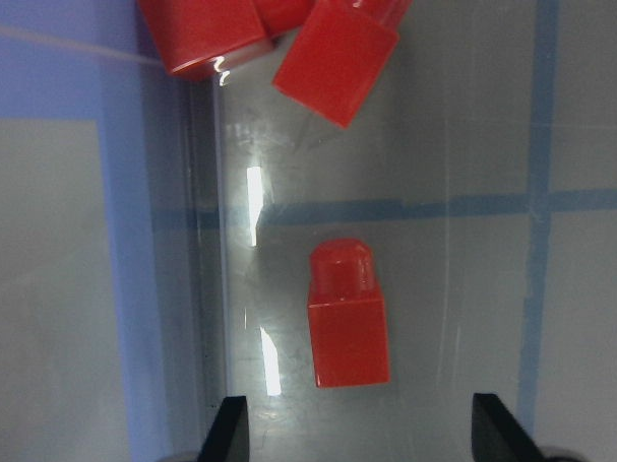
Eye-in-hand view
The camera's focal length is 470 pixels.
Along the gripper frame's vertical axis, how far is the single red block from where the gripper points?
The end-effector-frame vertical offset from the gripper line to the single red block comes out to 2.6 cm up.
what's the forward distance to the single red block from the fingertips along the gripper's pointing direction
The forward offset of the single red block from the gripper's fingertips along the gripper's pointing direction is 3.2 cm.
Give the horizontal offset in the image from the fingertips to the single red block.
The left/right displacement of the single red block relative to the tool tip is 0.2 cm left.
